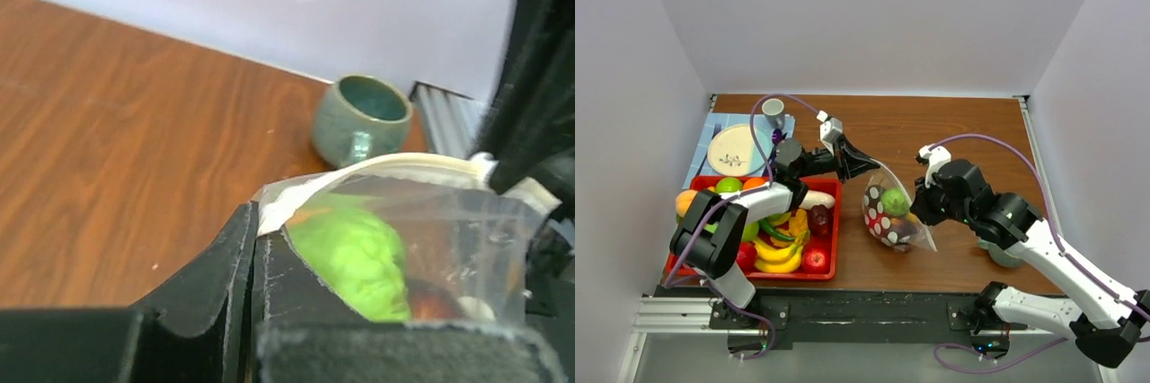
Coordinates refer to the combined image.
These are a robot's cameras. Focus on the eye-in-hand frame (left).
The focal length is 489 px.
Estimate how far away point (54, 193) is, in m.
0.427
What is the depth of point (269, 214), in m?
0.132
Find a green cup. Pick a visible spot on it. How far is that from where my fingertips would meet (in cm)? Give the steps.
Where the fingertips would meet: pixel (259, 218), depth ~ 14.8 cm
Green cup: pixel (365, 119), depth ~ 50.3 cm
Ahead = object depth - fingertip depth = 50.3 - 14.8 = 35.5 cm
Right of the fingertips ~ 8.9 cm
Down from the fingertips ~ -4.3 cm
Total distance = sqrt(ahead**2 + right**2 + down**2) = sqrt(35.5**2 + 8.9**2 + (-4.3)**2) = 36.9 cm
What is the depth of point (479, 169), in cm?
21.9
